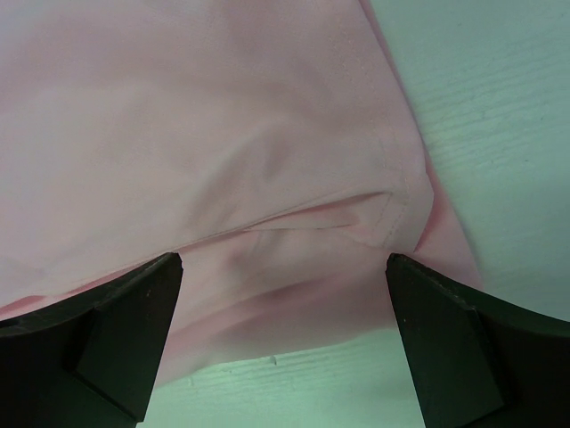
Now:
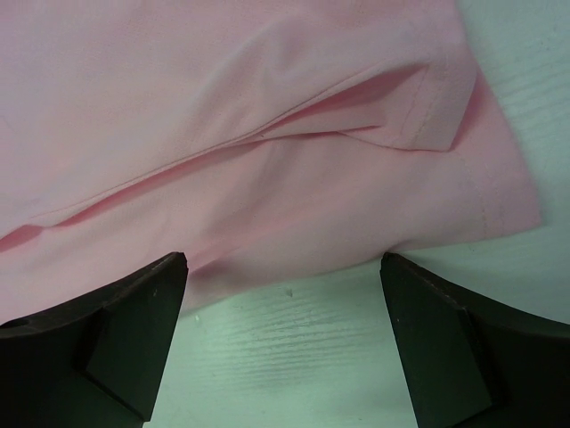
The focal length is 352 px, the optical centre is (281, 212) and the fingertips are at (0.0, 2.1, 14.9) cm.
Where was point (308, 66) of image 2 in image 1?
[291, 176]
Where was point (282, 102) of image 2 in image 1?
[268, 205]
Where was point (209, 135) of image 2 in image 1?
[203, 226]
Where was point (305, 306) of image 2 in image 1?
[289, 373]
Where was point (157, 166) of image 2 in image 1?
[155, 250]
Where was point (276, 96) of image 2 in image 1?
[263, 200]
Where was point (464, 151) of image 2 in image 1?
[424, 251]
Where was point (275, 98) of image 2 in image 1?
[262, 202]
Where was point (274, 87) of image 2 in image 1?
[261, 192]
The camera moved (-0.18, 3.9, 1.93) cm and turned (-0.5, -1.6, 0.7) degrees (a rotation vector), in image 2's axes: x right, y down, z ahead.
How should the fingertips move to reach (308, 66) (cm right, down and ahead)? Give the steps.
In image 1: (291, 176)
Lens distortion: small
Corrected for the turn = (291, 176) rotated by (0.5, 1.6, -0.7) degrees = (300, 173)
Parallax in y = 173 − 66 = 107 px
Pixels from centre = 173 − 212 = -39 px
Depth = (focal length × move down − pixels from centre × move ahead) ÷ parallax = (352 × 3.9 − (-39) × 1.93) ÷ 107 = (1372.8 − (-75.27)) ÷ 107 = 1448.07 ÷ 107 = 13.5 cm
Right of the camera = (x − centre x) × depth ÷ focal length = (308 − 281) × 13.5 ÷ 352 = 1.0 cm
Down from the camera = (y − centre y) × depth ÷ focal length = (66 − 212) × 13.5 ÷ 352 = -5.6 cm
From the fingertips = (right, down, depth) − fingertips = (1.0, -5.6, 13.5) − (0.0, 2.1, 14.9) = (1.0, -7.7, -1.4) cm
If I closed now, would that point be between the fingertips? no
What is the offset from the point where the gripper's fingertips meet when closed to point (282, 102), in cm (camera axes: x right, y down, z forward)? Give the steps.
In image 1: (268, 205)
Lens distortion: small
Corrected for the turn = (268, 205) rotated by (0.5, 1.6, -0.7) degrees = (278, 202)
Parallax in y = 202 − 102 = 100 px
Pixels from centre = 202 − 212 = -10 px
Depth = (focal length × move down − pixels from centre × move ahead) ÷ parallax = (352 × 3.9 − (-10) × 1.93) ÷ 100 = (1372.8 − (-19.3)) ÷ 100 = 1392.1 ÷ 100 = 13.9 cm
Right of the camera = (x − centre x) × depth ÷ focal length = (282 − 281) × 13.9 ÷ 352 = 0.0 cm
Down from the camera = (y − centre y) × depth ÷ focal length = (102 − 212) × 13.9 ÷ 352 = -4.3 cm
From the fingertips = (right, down, depth) − fingertips = (0.0, -4.3, 13.9) − (0.0, 2.1, 14.9) = (0.0, -6.4, -1.0) cm
If I closed now, would that point be between the fingertips? no
